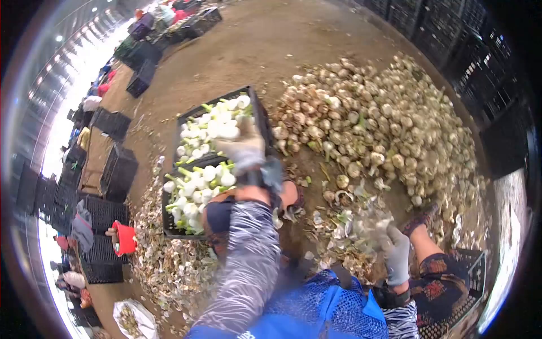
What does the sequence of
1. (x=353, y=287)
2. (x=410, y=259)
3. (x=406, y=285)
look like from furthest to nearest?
(x=410, y=259) > (x=353, y=287) > (x=406, y=285)

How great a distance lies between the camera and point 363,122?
2.213 feet

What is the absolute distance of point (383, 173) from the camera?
678 mm

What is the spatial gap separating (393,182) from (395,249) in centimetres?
45.9

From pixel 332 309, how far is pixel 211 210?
12.24 inches

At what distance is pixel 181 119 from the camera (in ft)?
2.641

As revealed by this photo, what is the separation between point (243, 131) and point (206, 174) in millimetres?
276

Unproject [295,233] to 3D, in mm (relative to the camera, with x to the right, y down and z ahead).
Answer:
(91, 272, 699)

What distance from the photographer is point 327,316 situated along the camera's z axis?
203 mm

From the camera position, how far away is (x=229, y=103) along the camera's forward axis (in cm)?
66.8

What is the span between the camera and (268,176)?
332 millimetres

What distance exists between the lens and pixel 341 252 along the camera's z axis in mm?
577

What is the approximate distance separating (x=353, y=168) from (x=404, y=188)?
261 mm

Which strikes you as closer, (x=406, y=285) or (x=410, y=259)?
(x=406, y=285)

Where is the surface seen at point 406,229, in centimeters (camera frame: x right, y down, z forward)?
(53.7, 24.5, 52.5)

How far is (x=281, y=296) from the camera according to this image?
25.9 cm

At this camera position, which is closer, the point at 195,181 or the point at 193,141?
the point at 195,181

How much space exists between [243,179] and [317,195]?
46.2 cm

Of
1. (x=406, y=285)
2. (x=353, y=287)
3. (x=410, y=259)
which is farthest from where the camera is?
(x=410, y=259)

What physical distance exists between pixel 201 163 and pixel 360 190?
643 millimetres

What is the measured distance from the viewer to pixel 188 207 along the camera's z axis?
0.576 metres

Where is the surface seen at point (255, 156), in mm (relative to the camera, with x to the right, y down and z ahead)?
(-39, -28, 361)

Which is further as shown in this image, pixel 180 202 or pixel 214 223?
pixel 180 202
